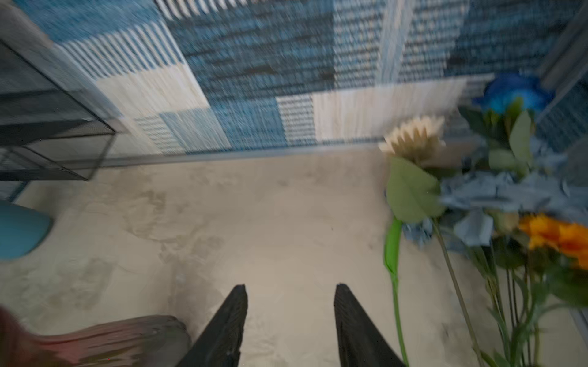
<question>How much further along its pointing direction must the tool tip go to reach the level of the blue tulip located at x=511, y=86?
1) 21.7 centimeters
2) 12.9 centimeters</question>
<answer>1) 21.7 centimeters</answer>
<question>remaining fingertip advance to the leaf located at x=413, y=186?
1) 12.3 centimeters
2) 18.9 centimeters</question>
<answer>2) 18.9 centimeters</answer>
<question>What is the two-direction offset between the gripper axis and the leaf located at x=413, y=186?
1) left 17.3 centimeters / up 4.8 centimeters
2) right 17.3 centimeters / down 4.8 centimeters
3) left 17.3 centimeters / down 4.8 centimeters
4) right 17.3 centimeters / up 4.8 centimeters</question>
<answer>2) right 17.3 centimeters / down 4.8 centimeters</answer>
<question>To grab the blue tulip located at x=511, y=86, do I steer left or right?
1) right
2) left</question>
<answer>1) right</answer>
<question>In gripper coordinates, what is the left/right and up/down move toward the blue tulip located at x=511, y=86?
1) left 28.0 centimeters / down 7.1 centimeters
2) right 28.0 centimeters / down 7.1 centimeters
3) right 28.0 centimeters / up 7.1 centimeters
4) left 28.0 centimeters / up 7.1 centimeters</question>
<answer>3) right 28.0 centimeters / up 7.1 centimeters</answer>
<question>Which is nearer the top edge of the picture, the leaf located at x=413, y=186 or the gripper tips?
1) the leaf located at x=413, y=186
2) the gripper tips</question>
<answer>1) the leaf located at x=413, y=186</answer>
